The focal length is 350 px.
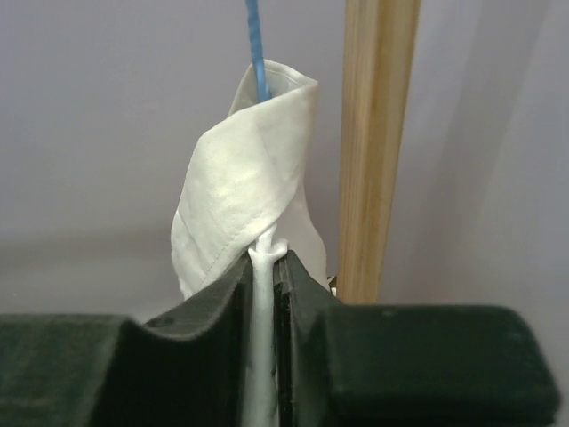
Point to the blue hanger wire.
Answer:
(256,44)

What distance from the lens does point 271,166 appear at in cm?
13.2

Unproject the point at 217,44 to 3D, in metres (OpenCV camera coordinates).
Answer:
(-0.073, -0.184, 0.372)

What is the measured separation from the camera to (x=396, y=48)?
13.6 centimetres

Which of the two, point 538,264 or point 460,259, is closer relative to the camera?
point 538,264

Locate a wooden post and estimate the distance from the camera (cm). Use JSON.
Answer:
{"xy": [378, 142], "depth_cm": 16.2}

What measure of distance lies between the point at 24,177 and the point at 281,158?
0.428m

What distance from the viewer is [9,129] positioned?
38.5cm

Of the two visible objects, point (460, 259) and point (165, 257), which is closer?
point (460, 259)

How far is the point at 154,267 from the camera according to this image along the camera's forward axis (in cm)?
55.4

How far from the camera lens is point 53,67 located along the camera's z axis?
355 mm

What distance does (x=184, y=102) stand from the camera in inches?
15.91

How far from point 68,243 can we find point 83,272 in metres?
0.061

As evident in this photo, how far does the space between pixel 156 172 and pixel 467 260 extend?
37.3 centimetres

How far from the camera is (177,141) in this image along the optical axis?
1.421ft

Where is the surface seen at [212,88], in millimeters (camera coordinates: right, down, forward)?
(-83, -147, 401)

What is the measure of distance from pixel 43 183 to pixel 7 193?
0.149ft

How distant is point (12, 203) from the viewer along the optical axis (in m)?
0.440

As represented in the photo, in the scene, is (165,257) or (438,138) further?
(165,257)
